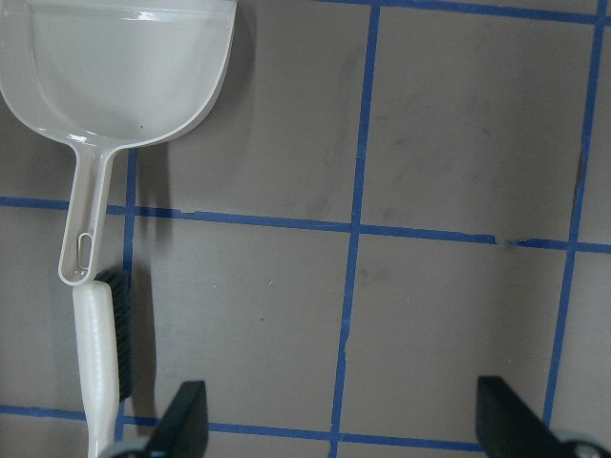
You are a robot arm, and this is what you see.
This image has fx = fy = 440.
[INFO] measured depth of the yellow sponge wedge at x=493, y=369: Yellow sponge wedge not found.
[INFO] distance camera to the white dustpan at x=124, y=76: 18.4in.
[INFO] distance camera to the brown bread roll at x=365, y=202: No brown bread roll in this image.
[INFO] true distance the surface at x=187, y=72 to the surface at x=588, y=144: 17.2in.
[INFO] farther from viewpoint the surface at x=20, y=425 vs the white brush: The surface at x=20, y=425.
